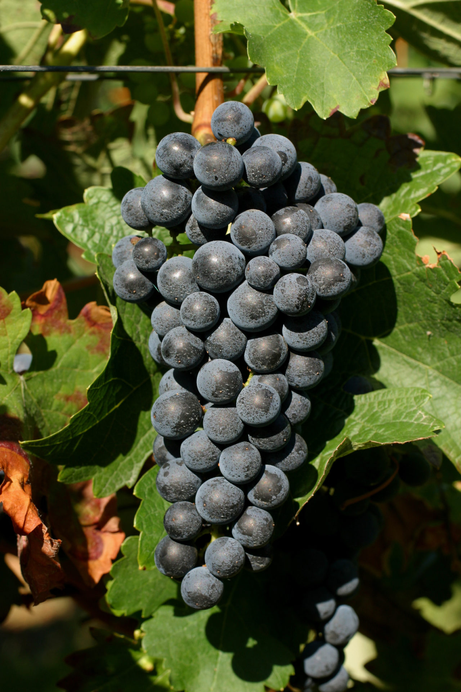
Q: How long is the second grape cluster at (237,333) please?
A: 4.3 centimetres
B: 15.5 centimetres
C: 8.1 centimetres
D: 29.5 centimetres
A: B
Q: Give me the width of the second grape cluster at (237,333), please.
A: 19.7 centimetres
B: 9.8 centimetres
C: 13.9 centimetres
D: 6.9 centimetres
A: D
Q: Find the distance between the second grape cluster at (237,333) and the camera.
A: 53.5 centimetres
B: 23.8 centimetres
C: 35.7 centimetres
A: B
